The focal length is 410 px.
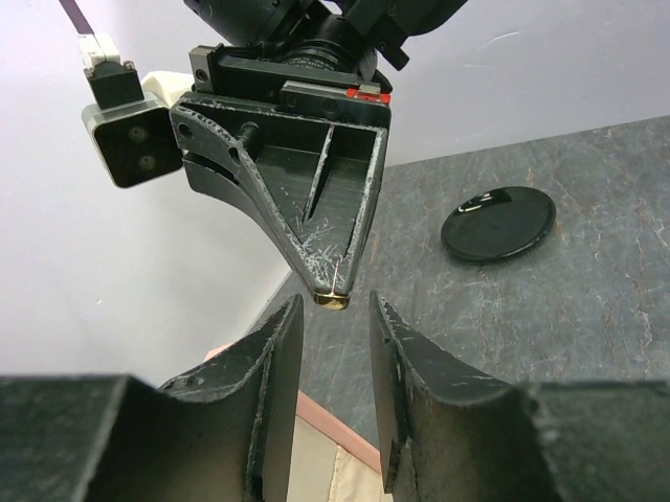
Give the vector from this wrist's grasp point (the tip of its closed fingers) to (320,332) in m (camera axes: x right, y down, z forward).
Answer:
(-0.027, 0.095, 0.436)

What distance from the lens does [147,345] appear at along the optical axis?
1.895 feet

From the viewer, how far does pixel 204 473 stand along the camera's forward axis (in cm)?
5.2

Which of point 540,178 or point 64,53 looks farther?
point 540,178

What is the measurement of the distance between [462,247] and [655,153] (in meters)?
0.28

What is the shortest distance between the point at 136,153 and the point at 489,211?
0.48 meters

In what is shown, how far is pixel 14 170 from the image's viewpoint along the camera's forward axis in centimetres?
47.4

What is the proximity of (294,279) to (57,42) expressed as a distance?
467 mm

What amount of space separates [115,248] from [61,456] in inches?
23.42

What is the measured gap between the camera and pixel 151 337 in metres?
0.58

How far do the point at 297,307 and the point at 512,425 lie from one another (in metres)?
0.10

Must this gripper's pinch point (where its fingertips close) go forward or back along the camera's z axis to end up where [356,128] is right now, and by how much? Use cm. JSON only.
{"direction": "forward", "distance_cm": 3.0}

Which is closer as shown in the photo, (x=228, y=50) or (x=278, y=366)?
(x=278, y=366)

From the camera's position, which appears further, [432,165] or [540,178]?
[432,165]

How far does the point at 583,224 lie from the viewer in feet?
1.64

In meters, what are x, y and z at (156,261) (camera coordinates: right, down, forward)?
(-0.268, 0.014, 0.594)

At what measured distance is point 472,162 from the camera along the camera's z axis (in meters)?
0.73

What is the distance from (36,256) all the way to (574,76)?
0.79 metres

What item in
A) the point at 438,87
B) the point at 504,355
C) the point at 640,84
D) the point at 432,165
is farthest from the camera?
the point at 432,165

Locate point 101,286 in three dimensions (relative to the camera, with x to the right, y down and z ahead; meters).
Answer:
(-0.317, 0.044, 0.537)

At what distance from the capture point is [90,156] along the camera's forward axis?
0.53m

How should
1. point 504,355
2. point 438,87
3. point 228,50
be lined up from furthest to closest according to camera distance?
point 438,87
point 504,355
point 228,50

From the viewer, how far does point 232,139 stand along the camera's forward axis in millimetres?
178

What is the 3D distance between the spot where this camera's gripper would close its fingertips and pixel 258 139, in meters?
0.09

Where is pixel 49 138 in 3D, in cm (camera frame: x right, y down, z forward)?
(-35.9, -14.1, 50.1)

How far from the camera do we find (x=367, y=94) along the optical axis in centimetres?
18.0

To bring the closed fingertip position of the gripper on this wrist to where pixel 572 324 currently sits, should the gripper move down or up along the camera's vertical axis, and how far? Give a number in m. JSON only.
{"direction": "down", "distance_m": 0.054}
